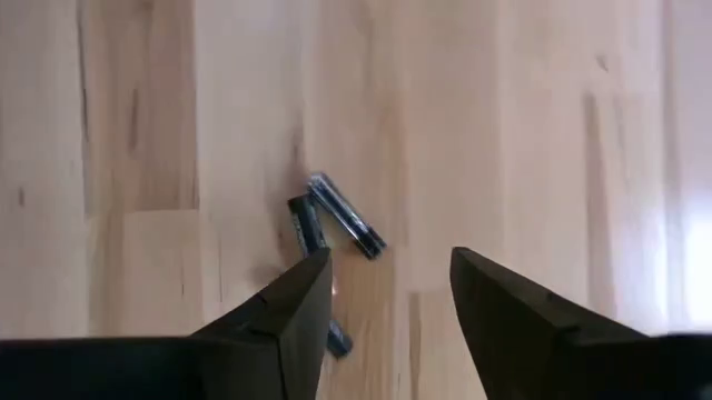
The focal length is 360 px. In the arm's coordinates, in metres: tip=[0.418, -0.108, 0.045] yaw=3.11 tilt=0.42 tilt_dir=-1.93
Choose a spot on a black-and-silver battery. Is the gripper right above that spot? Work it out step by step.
Black-and-silver battery: at (325, 192)
Spot straight below the gripper: (371, 248)
Error right in the image: about -0.021 m
Error up in the image: about 0.024 m
Image right, in the arm's axes = (cos(yaw), sin(yaw)) = (cos(3.11), sin(3.11)) = (-1.000, 0.032)
Image up, in the arm's axes = (-sin(yaw), cos(yaw)) = (-0.032, -1.000)
Move = error right * image right + error up * image up = -0.021 * (-1.000, 0.032) + 0.024 * (-0.032, -1.000) = (0.020, -0.025) m
New position = tip + move = (0.418, -0.108) + (0.020, -0.025) = (0.438, -0.133) m
Length of the move = sqrt(0.020^2 + (-0.025)^2) = 0.032 m
Lined up (within 0.02 m)? 0.032 >= 0.02, so no
